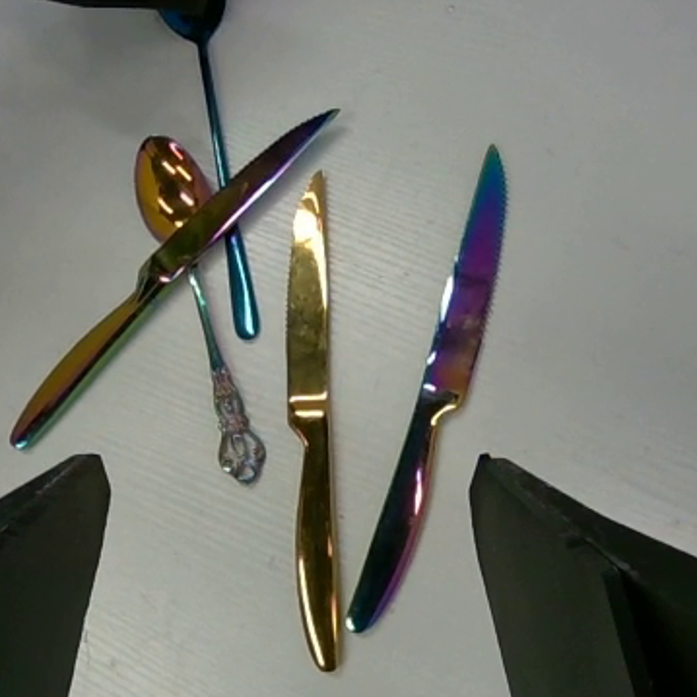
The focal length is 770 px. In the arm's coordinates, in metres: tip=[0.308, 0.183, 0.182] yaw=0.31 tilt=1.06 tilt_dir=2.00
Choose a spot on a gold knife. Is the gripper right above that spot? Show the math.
Gold knife: pixel (305, 428)
Where the gripper would land: (382, 494)
Gap right in the image ≈ -0.033 m
Gap up in the image ≈ 0.029 m
Image right, in the arm's axes = (cos(yaw), sin(yaw)) = (cos(0.31), sin(0.31)) = (0.952, 0.305)
Image up, in the arm's axes = (-sin(yaw), cos(yaw)) = (-0.305, 0.952)
Move = gap right * image right + gap up * image up = -0.033 * (0.952, 0.305) + 0.029 * (-0.305, 0.952) = (-0.040, 0.018) m
Target = tip + move = (0.308, 0.183) + (-0.040, 0.018) = (0.268, 0.201) m
Length of the move = sqrt((-0.040)^2 + 0.018^2) = 0.044 m
Lined up (within 0.02 m)? 0.044 >= 0.02, so no
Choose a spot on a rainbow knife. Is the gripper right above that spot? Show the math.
Rainbow knife: pixel (447, 389)
Where the gripper would land: (382, 494)
Gap right in the image ≈ 0.029 m
Gap up in the image ≈ 0.043 m
Image right, in the arm's axes = (cos(yaw), sin(yaw)) = (cos(0.31), sin(0.31)) = (0.952, 0.305)
Image up, in the arm's axes = (-sin(yaw), cos(yaw)) = (-0.305, 0.952)
Move = gap right * image right + gap up * image up = 0.029 * (0.952, 0.305) + 0.043 * (-0.305, 0.952) = (0.014, 0.050) m
Target = tip + move = (0.308, 0.183) + (0.014, 0.050) = (0.322, 0.233) m
Length of the move = sqrt(0.014^2 + 0.050^2) = 0.052 m
Lined up (within 0.02 m)? 0.052 >= 0.02, so no
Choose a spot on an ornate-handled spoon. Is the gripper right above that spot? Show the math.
Ornate-handled spoon: pixel (208, 360)
Where the gripper would land: (382, 494)
Gap right in the image ≈ -0.078 m
Gap up in the image ≈ 0.062 m
Image right, in the arm's axes = (cos(yaw), sin(yaw)) = (cos(0.31), sin(0.31)) = (0.952, 0.305)
Image up, in the arm's axes = (-sin(yaw), cos(yaw)) = (-0.305, 0.952)
Move = gap right * image right + gap up * image up = -0.078 * (0.952, 0.305) + 0.062 * (-0.305, 0.952) = (-0.093, 0.035) m
Target = tip + move = (0.308, 0.183) + (-0.093, 0.035) = (0.215, 0.218) m
Length of the move = sqrt((-0.093)^2 + 0.035^2) = 0.099 m
Lined up (within 0.02 m)? 0.099 >= 0.02, so no
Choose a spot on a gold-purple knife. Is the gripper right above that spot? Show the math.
Gold-purple knife: pixel (156, 282)
Where the gripper would land: (382, 494)
Gap right in the image ≈ -0.102 m
Gap up in the image ≈ 0.099 m
Image right, in the arm's axes = (cos(yaw), sin(yaw)) = (cos(0.31), sin(0.31)) = (0.952, 0.305)
Image up, in the arm's axes = (-sin(yaw), cos(yaw)) = (-0.305, 0.952)
Move = gap right * image right + gap up * image up = -0.102 * (0.952, 0.305) + 0.099 * (-0.305, 0.952) = (-0.127, 0.063) m
Target = tip + move = (0.308, 0.183) + (-0.127, 0.063) = (0.181, 0.246) m
Length of the move = sqrt((-0.127)^2 + 0.063^2) = 0.142 m
Lined up (within 0.02 m)? 0.142 >= 0.02, so no
